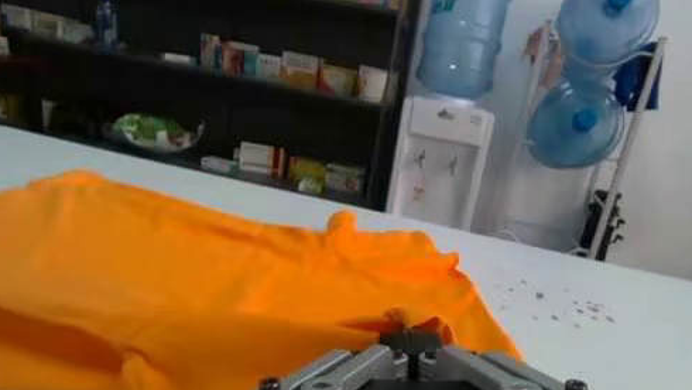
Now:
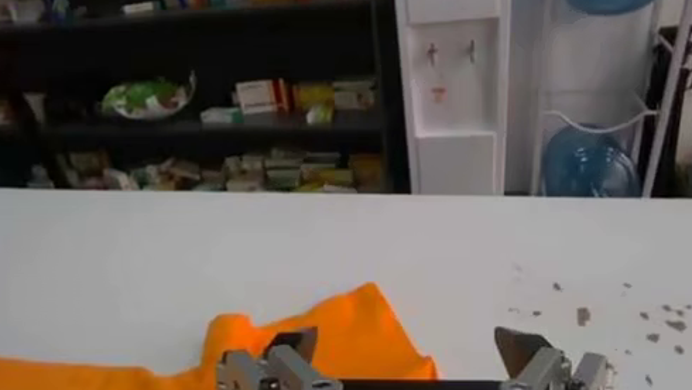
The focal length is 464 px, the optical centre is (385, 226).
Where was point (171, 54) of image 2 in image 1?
[189, 102]
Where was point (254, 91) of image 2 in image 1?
[256, 152]
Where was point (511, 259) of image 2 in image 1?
[493, 265]
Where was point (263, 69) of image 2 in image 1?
[270, 137]
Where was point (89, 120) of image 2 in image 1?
[93, 136]
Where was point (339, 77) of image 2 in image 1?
[333, 161]
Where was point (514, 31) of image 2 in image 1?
[486, 163]
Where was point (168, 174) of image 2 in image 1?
hidden
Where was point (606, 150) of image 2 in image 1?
hidden
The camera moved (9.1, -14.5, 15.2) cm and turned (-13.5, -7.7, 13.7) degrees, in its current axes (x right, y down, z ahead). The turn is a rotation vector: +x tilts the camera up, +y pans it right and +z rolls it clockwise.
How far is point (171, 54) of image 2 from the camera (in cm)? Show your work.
Match in image 1: (189, 102)
Lens distortion: small
Without the rotation = (189, 102) rotated by (13.5, 7.7, -13.7) degrees = (209, 32)
Disparity in x = 209 − 171 = 38 px
Pixels from centre = 209 − 385 = -176 px
Depth = (focal length × move right − pixels from centre × move ahead) ÷ disparity = (464 × 9.1 − (-176) × 15.2) ÷ 38 = (4222.4 − (-2675.2)) ÷ 38 = 6897.6 ÷ 38 = 181.5 cm
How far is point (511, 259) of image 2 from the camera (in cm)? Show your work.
Match in image 1: (493, 265)
Lens distortion: small
Without the rotation = (493, 265) rotated by (13.5, 7.7, -13.7) degrees = (556, 119)
Disparity in y = 119 − 259 = -140 px
Pixels from centre = 119 − 226 = -107 px
Depth = (focal length × move down − pixels from centre × move ahead) ÷ disparity = (464 × (-14.5) − (-107) × 15.2) ÷ (-140) = (-6728 − (-1626.4)) ÷ (-140) = -5101.6 ÷ (-140) = 36.4 cm
